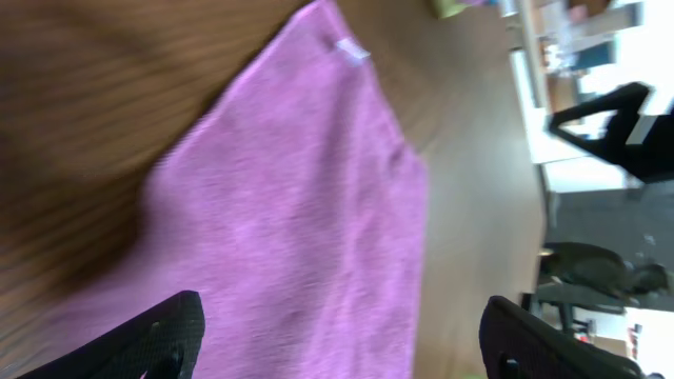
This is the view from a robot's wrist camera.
Is point column 118, row 323 nearer the camera than point column 638, row 237, or is it the reverse? Point column 118, row 323
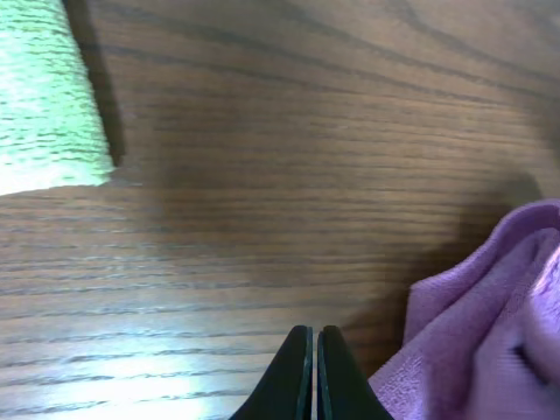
Is point column 449, row 35 nearer the camera than point column 90, row 368, or is it the reverse? Point column 90, row 368
